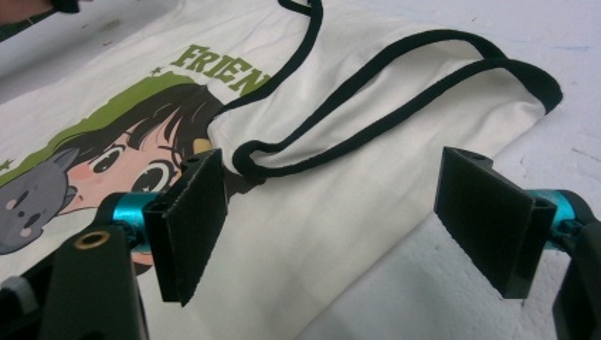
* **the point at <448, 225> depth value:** 10.4 centimeters
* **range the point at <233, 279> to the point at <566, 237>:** 10.2 centimeters
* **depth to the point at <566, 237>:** 6.8 centimeters
